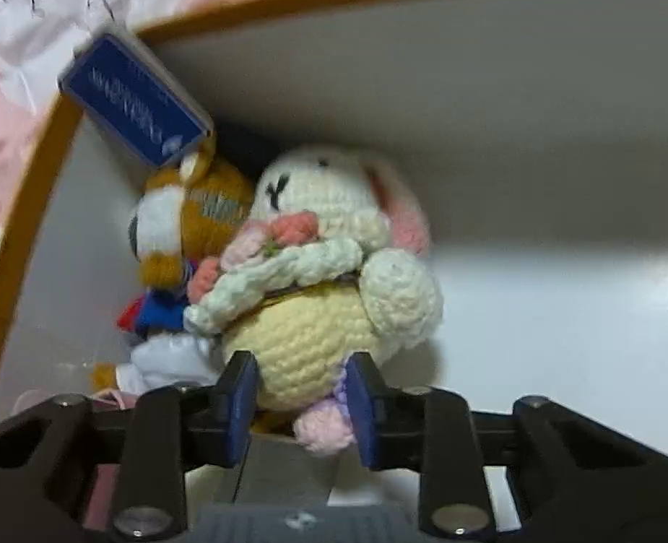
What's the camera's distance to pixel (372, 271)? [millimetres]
174 millimetres
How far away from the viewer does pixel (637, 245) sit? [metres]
0.189 metres
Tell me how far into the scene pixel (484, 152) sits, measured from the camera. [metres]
0.217 metres
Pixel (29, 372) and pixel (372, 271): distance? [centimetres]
13.9 centimetres
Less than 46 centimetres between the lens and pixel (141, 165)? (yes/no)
Yes
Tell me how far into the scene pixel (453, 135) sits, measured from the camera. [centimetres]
20.9 centimetres
